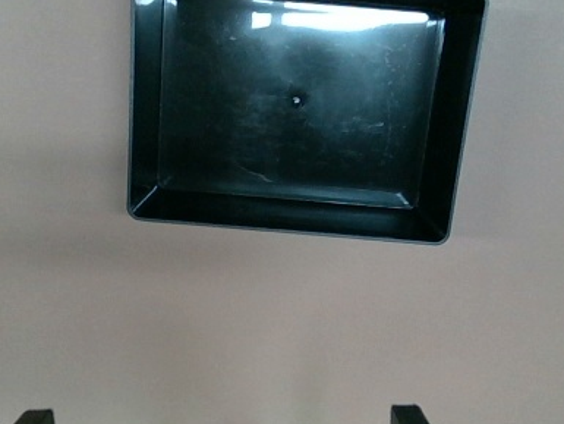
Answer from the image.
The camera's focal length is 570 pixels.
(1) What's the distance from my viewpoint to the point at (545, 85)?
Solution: 24.6in.
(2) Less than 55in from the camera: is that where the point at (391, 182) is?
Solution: Yep.
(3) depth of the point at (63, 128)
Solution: 25.1in.
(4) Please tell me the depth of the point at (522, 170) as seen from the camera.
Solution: 25.6in.
